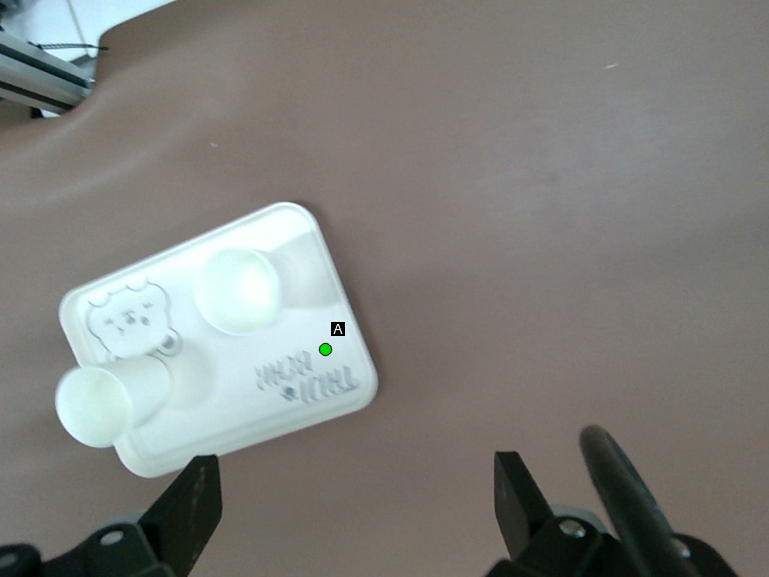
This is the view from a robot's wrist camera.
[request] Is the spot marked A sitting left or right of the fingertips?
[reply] With the gripper as reference, the spot marked A sits to the left.
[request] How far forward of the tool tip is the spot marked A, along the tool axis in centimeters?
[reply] In the gripper's forward direction, the gap from the tips to the spot marked A measures 30.9 centimeters.
